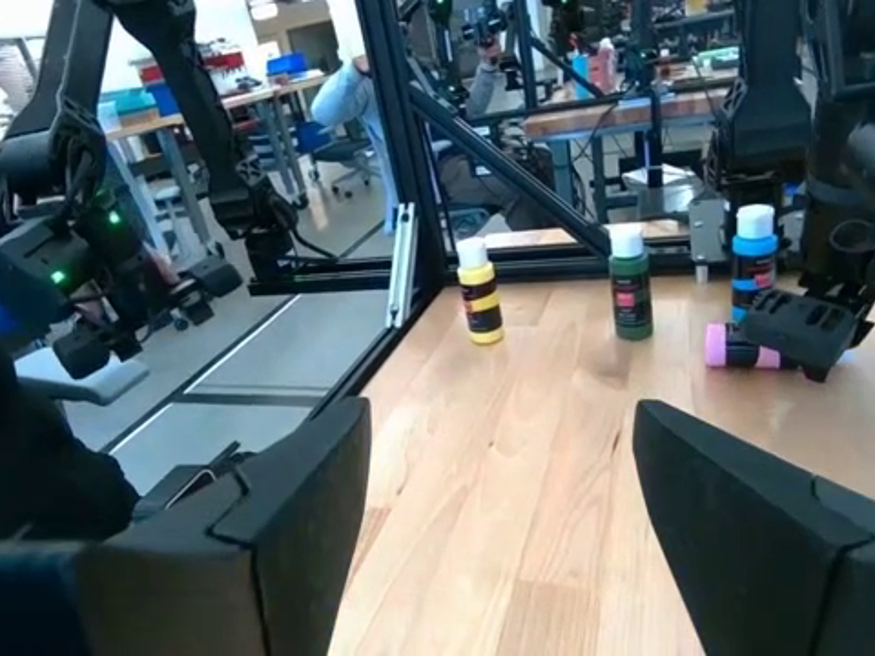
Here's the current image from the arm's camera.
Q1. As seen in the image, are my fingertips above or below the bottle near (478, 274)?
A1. Below

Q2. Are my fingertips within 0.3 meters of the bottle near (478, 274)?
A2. No

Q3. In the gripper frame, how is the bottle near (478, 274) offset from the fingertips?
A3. 0.012 meters to the right; 0.094 meters down; 0.432 meters forward

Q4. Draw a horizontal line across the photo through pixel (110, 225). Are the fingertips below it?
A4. Yes

